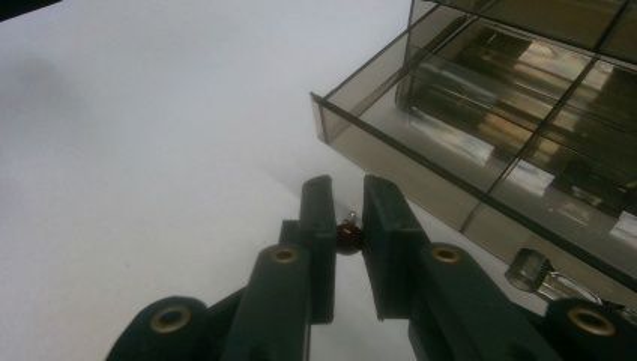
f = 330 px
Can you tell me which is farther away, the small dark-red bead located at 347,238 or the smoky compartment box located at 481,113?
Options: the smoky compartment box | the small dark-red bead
the smoky compartment box
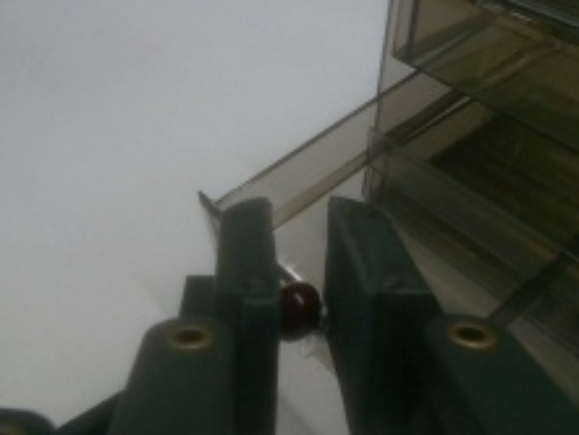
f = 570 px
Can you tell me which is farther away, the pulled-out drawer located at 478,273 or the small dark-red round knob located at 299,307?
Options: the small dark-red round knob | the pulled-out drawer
the pulled-out drawer
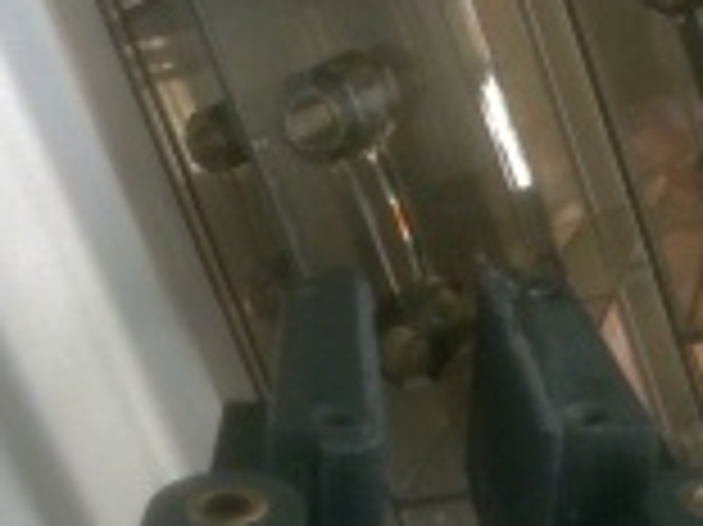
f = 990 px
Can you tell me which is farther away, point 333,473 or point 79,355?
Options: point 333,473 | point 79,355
point 79,355
